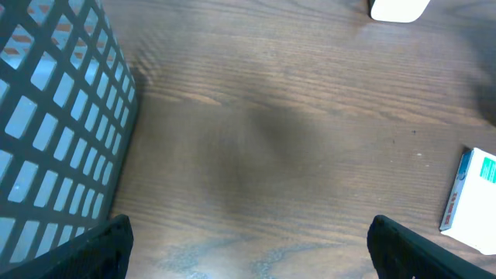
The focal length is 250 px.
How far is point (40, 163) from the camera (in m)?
0.18
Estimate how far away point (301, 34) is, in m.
0.43
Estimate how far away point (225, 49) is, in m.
0.42
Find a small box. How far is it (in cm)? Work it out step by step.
Position in the image: (469, 221)
Endpoints: (467, 151), (467, 244)
Size in pixels = 244 − 151 = 93 px
Physical size ≈ 12.3 cm
Distance from the camera = focal length × physical size ÷ size in pixels = 250 × 12.3 ÷ 93 = 33.1 cm
